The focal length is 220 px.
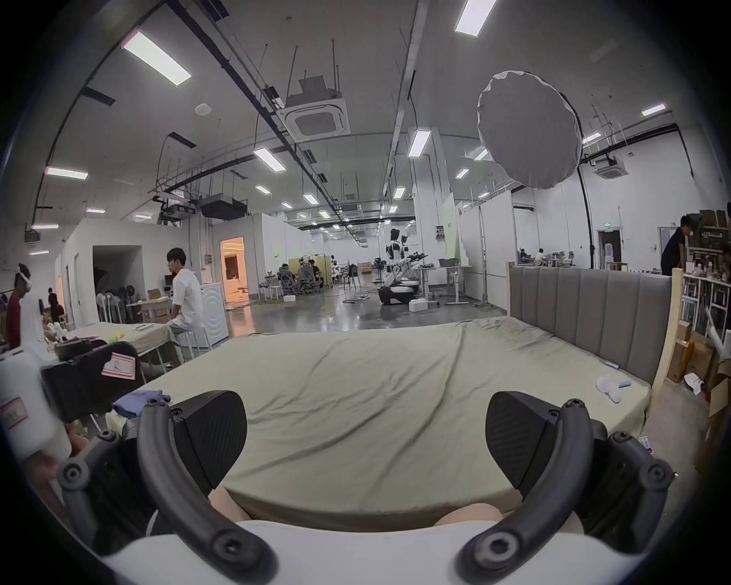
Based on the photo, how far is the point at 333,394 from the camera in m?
0.663

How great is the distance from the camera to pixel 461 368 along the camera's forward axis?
2.446 feet

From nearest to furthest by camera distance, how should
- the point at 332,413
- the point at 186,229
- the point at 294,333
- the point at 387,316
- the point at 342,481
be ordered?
the point at 342,481
the point at 332,413
the point at 294,333
the point at 387,316
the point at 186,229

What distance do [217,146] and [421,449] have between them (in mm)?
8156

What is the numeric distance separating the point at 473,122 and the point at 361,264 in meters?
6.591

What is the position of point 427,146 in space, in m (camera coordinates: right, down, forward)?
(2.022, -4.783, 5.851)

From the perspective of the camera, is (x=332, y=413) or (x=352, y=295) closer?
(x=332, y=413)

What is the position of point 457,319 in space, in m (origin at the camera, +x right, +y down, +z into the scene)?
(1.357, 0.391, 2.986)

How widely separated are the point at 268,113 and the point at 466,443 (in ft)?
14.453

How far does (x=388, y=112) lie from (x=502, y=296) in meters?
5.820

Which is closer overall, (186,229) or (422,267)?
(422,267)

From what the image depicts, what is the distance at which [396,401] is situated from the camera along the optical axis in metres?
0.596

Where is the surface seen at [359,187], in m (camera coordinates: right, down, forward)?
(-0.248, -4.817, 9.202)

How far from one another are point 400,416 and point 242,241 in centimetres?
852.8

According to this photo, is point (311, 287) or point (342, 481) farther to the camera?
point (311, 287)

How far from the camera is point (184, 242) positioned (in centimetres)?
601.3

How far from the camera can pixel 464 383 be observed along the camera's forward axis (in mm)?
639

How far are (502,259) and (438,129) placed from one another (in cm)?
570.0

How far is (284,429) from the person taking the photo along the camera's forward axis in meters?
0.481

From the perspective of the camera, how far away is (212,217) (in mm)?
6175

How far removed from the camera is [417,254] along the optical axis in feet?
14.655

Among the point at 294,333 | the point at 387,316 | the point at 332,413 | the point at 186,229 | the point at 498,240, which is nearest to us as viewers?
the point at 332,413

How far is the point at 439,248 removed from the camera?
20.475 feet
